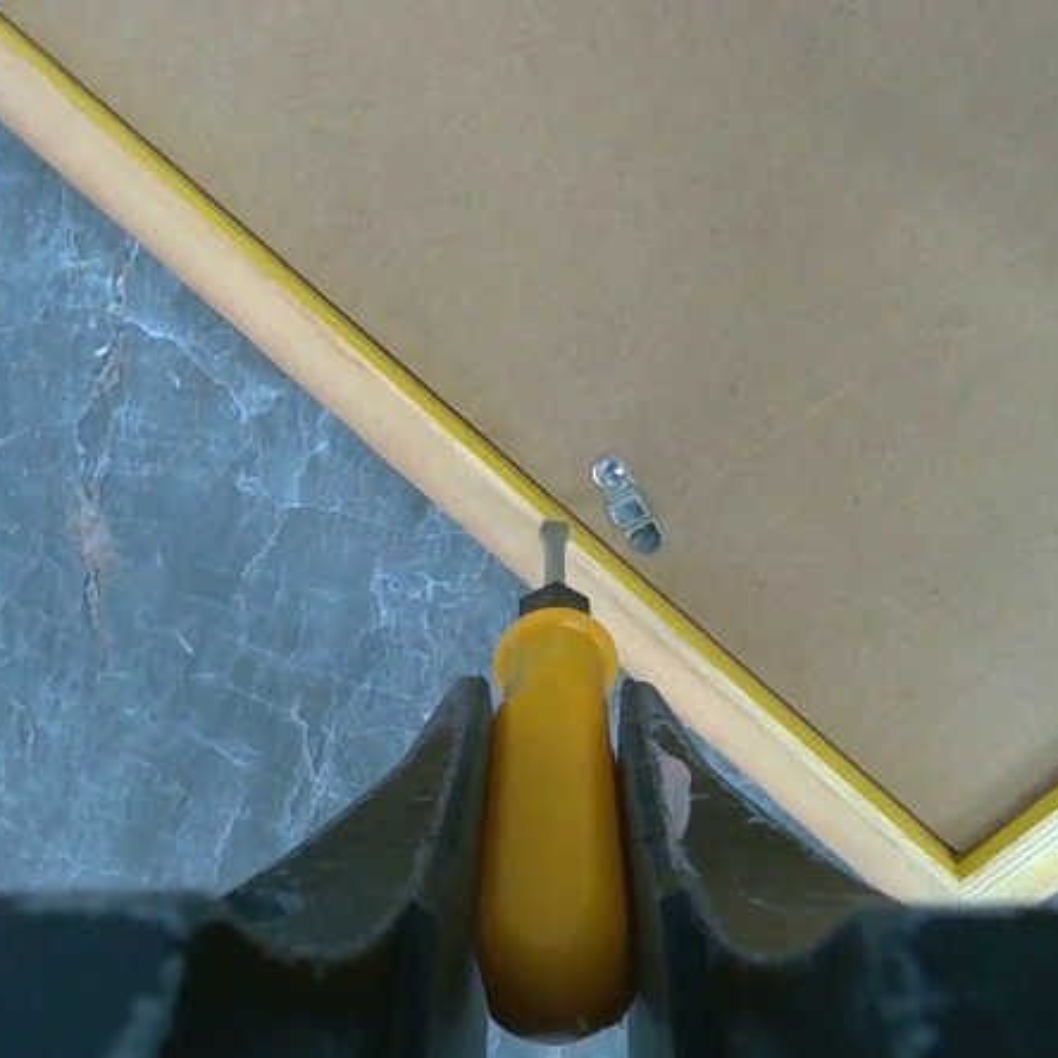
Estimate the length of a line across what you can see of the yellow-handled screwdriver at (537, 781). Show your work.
Actual size ≈ 1.3 cm
Edge pixels: (490, 784), (616, 778)
Size in the image = sqrt((616 - 490)^2 + (784 - 778)^2) = 126 px
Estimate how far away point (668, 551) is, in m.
0.227
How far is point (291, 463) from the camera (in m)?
0.255
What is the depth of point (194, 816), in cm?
29.8
